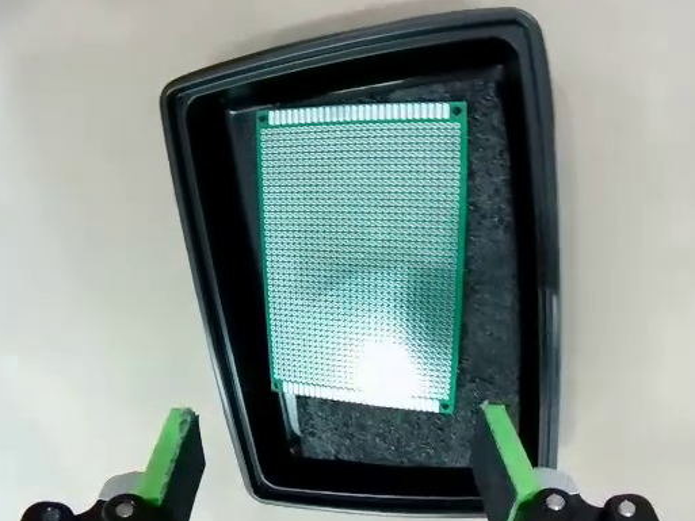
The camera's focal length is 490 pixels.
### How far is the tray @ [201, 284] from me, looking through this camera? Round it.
0.19 meters

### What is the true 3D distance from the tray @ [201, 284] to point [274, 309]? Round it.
0.03 meters

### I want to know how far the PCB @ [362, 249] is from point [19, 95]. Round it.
0.23 meters

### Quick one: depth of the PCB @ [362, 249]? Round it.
0.19 meters

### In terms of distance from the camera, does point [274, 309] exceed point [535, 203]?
yes

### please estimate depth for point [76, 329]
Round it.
0.26 meters

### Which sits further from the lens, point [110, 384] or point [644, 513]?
point [110, 384]

